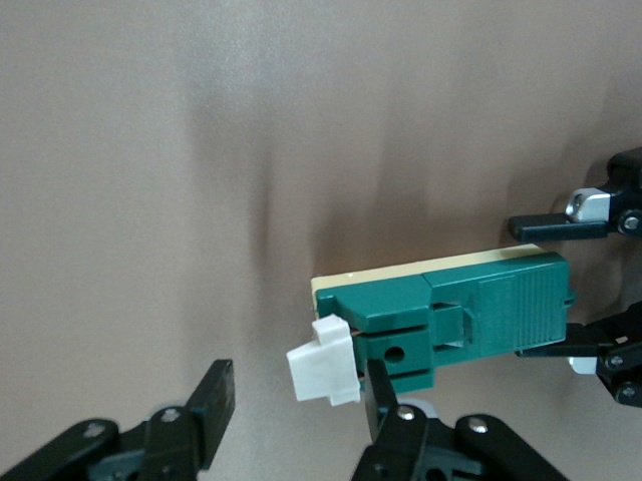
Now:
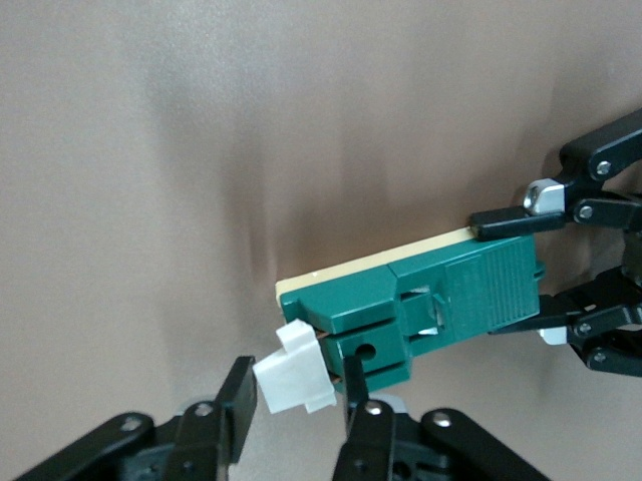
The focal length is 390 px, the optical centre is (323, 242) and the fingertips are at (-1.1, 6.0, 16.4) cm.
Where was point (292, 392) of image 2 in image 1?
[320, 382]
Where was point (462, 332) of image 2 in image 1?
[488, 348]
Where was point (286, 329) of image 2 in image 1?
[322, 322]
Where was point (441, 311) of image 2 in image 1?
[470, 325]
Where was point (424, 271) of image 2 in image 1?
[459, 284]
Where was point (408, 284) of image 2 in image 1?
[442, 294]
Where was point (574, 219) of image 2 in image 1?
[618, 230]
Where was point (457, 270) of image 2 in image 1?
[490, 287]
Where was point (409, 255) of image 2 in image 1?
[445, 267]
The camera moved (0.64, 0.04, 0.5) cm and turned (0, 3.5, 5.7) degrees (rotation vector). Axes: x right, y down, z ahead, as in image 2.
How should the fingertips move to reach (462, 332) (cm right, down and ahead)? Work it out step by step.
In image 1: (488, 348)
Lens distortion: small
Without the rotation = (488, 348) rotated by (0, -3.5, -5.7) degrees = (470, 330)
Parallax in x = 470 - 462 = 8 px, too small to triangulate
Depth ≈ 17.8 cm
Right of the camera = (x - centre x) · depth / focal length = (462 - 323) · 17.8 / 390 = 6.3 cm
Down from the camera = (y - centre y) · depth / focal length = (332 - 242) · 17.8 / 390 = 4.1 cm
From the fingertips = (right, down, depth) - fingertips = (6.3, 4.1, 17.8) - (-1.1, 6.0, 16.4) = (7.4, -1.9, 1.4) cm
Between the fingers? no
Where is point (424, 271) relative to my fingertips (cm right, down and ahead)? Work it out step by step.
In image 1: (459, 284)
Lens distortion: small
Without the rotation = (459, 284) rotated by (0, -3.5, -5.7) degrees = (436, 271)
Parallax in x = 436 - 424 = 12 px
Pixels from centre = 436 - 323 = 113 px
Depth = (focal length · move right - pixels from centre · move ahead) / parallax = (390 · 0.64 - 113 · 0.5) / 12 = (249.6 - 56.5) / 12 = 193.1 / 12 = 16.1 cm
Right of the camera = (x - centre x) · depth / focal length = (424 - 323) · 16.1 / 390 = 4.2 cm
Down from the camera = (y - centre y) · depth / focal length = (271 - 242) · 16.1 / 390 = 1.2 cm
From the fingertips = (right, down, depth) - fingertips = (4.2, 1.2, 16.1) - (-1.1, 6.0, 16.4) = (5.3, -4.8, -0.3) cm
Between the fingers? no
